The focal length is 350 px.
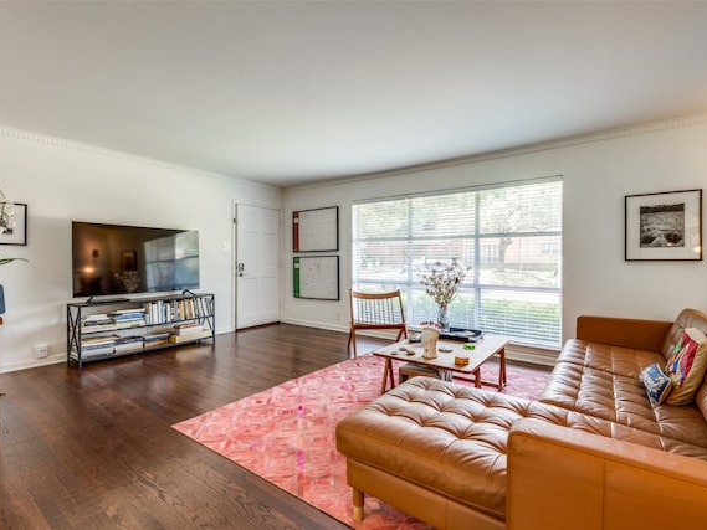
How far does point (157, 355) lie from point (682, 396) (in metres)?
4.55

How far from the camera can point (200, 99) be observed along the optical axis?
2.77 m

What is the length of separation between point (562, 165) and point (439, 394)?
3067 mm

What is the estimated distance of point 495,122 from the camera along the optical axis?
321 cm

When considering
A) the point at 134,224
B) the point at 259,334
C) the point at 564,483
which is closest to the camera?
the point at 564,483

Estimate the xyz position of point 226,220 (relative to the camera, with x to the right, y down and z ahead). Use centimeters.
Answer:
(-188, -66, 527)

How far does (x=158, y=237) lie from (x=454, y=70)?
379cm

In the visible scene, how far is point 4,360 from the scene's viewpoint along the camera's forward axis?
3.45 meters

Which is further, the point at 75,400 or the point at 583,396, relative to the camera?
the point at 75,400

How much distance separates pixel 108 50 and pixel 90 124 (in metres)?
1.52

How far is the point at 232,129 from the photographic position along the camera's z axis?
339 cm

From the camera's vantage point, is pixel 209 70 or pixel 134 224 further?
pixel 134 224

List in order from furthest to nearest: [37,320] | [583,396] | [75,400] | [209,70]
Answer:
1. [37,320]
2. [75,400]
3. [209,70]
4. [583,396]

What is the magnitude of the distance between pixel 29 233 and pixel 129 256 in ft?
2.89

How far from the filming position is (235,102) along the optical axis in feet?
9.22

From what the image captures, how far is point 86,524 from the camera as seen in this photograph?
59.5 inches

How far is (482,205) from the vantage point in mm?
4226

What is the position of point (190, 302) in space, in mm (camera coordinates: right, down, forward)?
(-2074, 476, 4527)

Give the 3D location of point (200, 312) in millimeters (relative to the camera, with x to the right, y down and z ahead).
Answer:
(-1998, 618, 4643)

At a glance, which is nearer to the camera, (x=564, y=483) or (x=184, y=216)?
(x=564, y=483)

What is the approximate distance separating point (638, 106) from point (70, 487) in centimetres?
456

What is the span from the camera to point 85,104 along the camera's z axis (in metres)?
2.87

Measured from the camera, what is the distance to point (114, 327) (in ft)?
12.6
